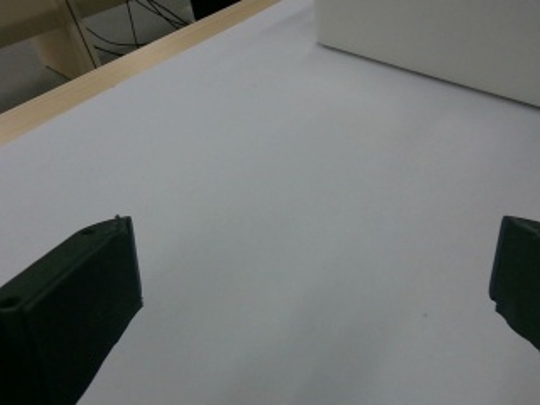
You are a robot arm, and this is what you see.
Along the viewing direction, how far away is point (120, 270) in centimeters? ~8 centimetres
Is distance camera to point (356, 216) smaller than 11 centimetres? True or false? False
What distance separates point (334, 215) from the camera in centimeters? ~25 centimetres
